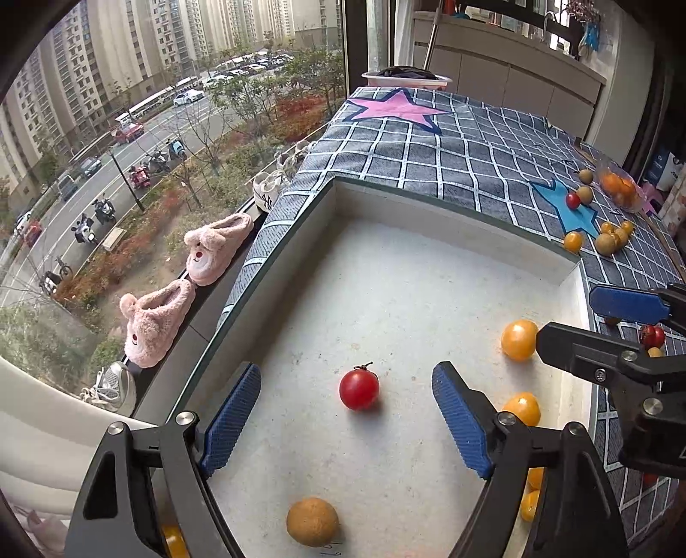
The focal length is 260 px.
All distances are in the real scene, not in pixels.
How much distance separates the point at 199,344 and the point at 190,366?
67 mm

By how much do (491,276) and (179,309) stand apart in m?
0.633

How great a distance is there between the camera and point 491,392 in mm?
128

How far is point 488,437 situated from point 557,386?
0.112 metres

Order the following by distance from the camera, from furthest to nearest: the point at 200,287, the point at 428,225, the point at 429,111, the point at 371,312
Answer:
the point at 200,287 > the point at 429,111 > the point at 428,225 > the point at 371,312

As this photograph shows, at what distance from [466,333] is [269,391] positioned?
11.9 centimetres

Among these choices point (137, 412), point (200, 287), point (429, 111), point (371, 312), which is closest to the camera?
point (371, 312)

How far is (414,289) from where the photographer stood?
0.550ft

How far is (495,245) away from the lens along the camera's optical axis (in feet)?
0.574

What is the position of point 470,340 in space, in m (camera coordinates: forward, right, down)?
(0.147, 0.074, 0.027)

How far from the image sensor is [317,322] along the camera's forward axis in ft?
0.513

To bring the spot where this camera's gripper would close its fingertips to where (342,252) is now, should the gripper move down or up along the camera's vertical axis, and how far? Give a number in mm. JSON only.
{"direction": "up", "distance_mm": 65}

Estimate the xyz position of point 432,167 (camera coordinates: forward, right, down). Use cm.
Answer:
(25.7, 9.4, -14.0)

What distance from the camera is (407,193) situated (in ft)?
0.593

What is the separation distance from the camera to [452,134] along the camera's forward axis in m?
0.311

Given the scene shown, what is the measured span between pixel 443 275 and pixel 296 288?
9.9cm

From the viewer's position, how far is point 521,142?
32.5 centimetres

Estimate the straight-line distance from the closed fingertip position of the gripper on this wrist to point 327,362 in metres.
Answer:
0.016

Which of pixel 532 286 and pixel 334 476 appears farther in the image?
pixel 532 286

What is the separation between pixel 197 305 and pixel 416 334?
636 mm

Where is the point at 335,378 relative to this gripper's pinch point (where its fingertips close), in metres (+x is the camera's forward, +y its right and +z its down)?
(0.006, -0.006, 0.009)

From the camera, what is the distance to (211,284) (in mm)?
641

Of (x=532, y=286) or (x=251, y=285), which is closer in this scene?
(x=251, y=285)

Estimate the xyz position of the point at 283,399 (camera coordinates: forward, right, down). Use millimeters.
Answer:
(131, -34, 55)

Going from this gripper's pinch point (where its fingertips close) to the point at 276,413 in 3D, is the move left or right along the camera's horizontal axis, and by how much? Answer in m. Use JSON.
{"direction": "left", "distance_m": 0.037}

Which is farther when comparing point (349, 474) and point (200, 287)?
point (200, 287)

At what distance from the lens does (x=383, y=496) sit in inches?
3.99
